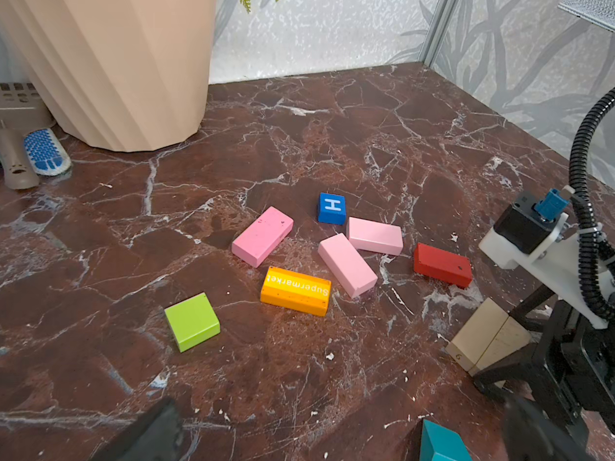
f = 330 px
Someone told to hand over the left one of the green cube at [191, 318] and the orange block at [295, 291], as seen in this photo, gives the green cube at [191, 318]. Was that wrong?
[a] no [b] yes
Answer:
a
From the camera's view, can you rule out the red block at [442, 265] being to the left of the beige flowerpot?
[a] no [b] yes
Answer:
b
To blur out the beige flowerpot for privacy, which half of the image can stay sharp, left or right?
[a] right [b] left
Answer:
a
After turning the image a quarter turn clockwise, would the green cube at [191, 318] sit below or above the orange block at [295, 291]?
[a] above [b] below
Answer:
a
